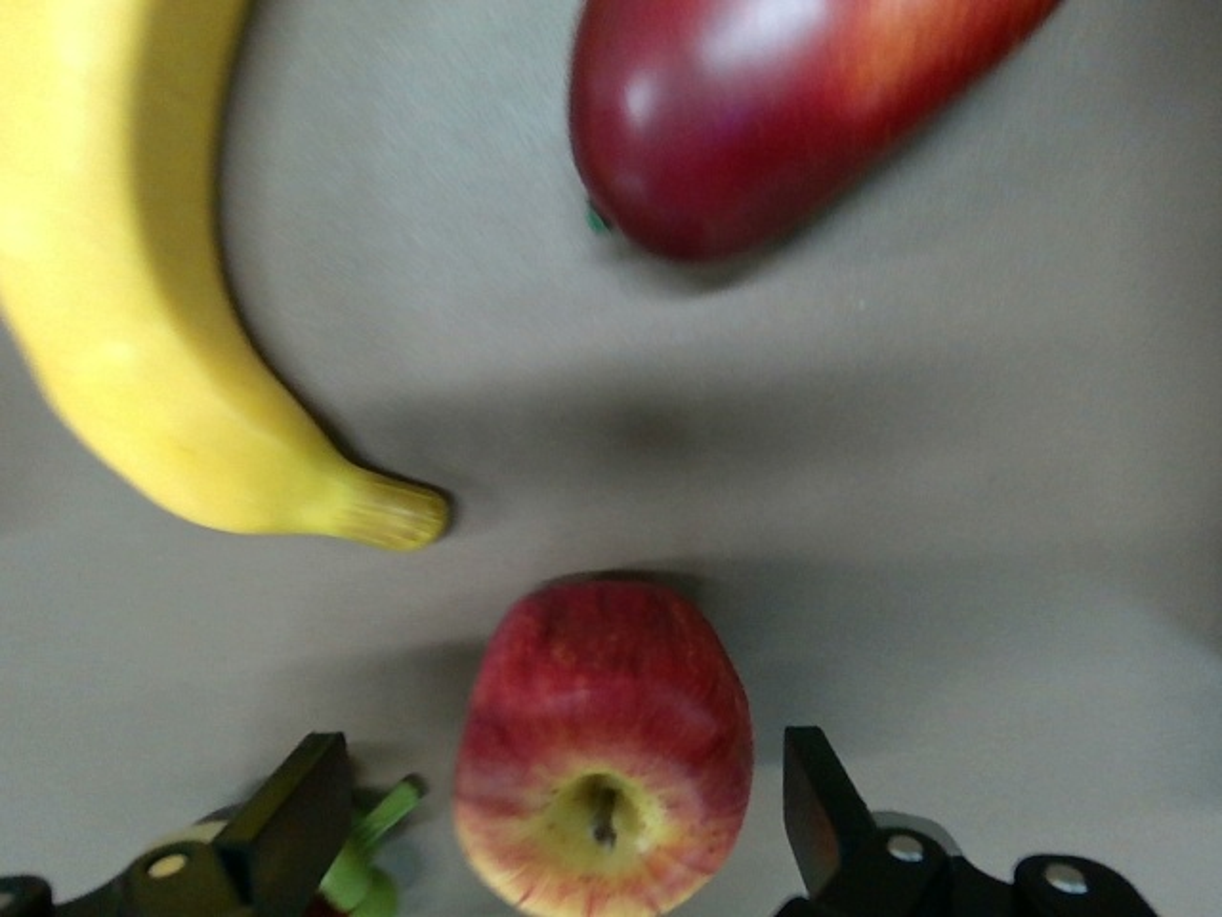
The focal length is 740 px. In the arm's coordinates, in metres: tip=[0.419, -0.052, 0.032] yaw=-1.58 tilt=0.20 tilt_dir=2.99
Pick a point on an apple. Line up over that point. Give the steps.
Apple: at (604, 768)
Where the gripper would land: (570, 746)
Gap right in the image ≈ 0.008 m
Gap up in the image ≈ 0.001 m
Image right, in the arm's axes = (cos(yaw), sin(yaw)) = (cos(-1.58), sin(-1.58)) = (-0.009, -1.000)
Image up, in the arm's axes = (-sin(yaw), cos(yaw)) = (1.000, -0.009)
Move = gap right * image right + gap up * image up = 0.008 * (-0.009, -1.000) + 0.001 * (1.000, -0.009) = (0.001, -0.008) m
New position = tip + move = (0.419, -0.052) + (0.001, -0.008) = (0.420, -0.060) m
Distance to move = sqrt(0.001^2 + (-0.008)^2) = 0.008 m
Lined up to begin with (within 0.02 m)? 0.008 < 0.02, so yes
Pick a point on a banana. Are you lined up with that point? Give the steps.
Banana: at (121, 316)
Where the gripper would land: (570, 746)
Gap right in the image ≈ -0.089 m
Gap up in the image ≈ 0.095 m
Image right, in the arm's axes = (cos(yaw), sin(yaw)) = (cos(-1.58), sin(-1.58)) = (-0.009, -1.000)
Image up, in the arm's axes = (-sin(yaw), cos(yaw)) = (1.000, -0.009)
Move = gap right * image right + gap up * image up = -0.089 * (-0.009, -1.000) + 0.095 * (1.000, -0.009) = (0.096, 0.088) m
New position = tip + move = (0.419, -0.052) + (0.096, 0.088) = (0.515, 0.036) m
Distance to move = sqrt(0.096^2 + 0.088^2) = 0.130 m
Lined up (within 0.02 m)? 0.130 >= 0.02, so no
